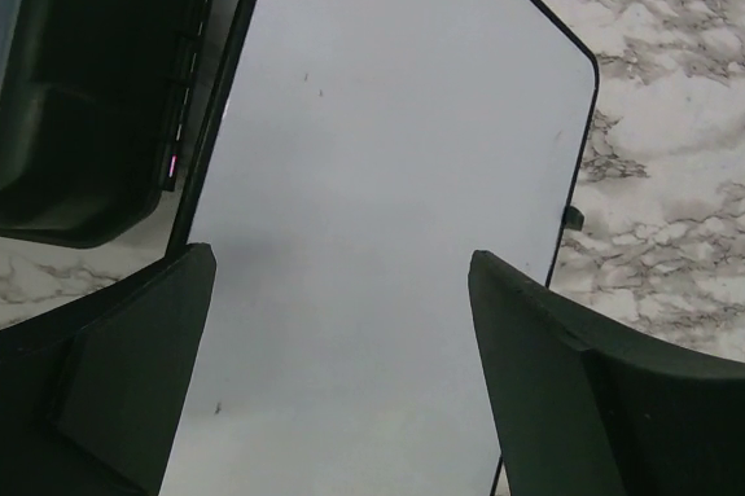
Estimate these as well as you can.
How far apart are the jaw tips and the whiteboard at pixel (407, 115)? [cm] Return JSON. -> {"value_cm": 13.5}
